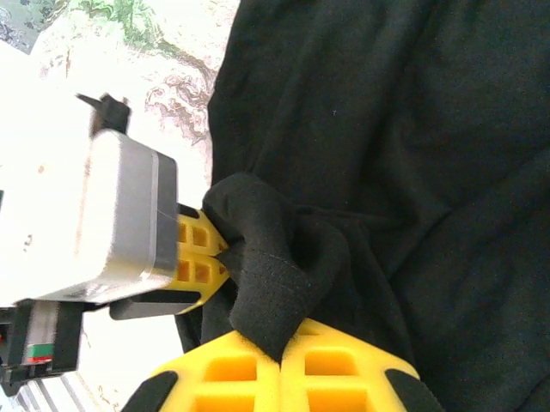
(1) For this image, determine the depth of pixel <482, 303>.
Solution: 179mm
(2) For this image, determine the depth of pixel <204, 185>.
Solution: 297mm
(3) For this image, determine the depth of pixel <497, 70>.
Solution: 192mm
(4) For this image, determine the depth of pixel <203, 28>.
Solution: 336mm
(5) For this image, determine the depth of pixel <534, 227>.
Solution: 172mm
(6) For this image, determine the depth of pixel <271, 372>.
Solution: 63mm
